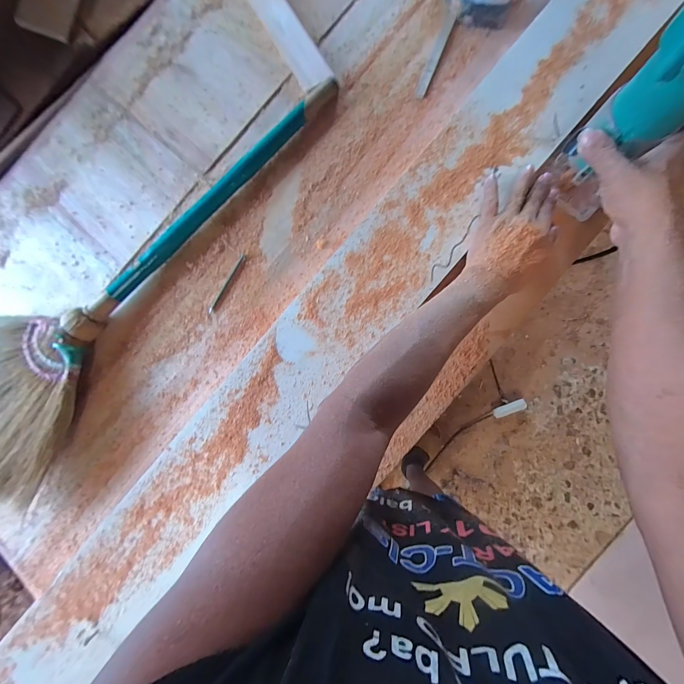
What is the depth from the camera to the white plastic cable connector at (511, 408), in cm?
114.8
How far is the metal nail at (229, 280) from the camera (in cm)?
45.1
